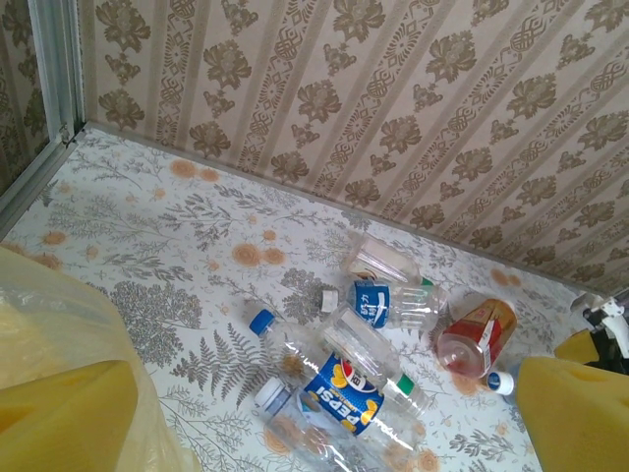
Input: In this wrist-cam shot, is the Pepsi bottle located at (x=344, y=394) on the left or the right side of the fingers?
Output: right
Input: Along the line the hand is pointing, how far ahead of the fingertips does the Pepsi bottle located at (x=344, y=394) lie? Give it in centimeters.
Output: 22.9 centimetres
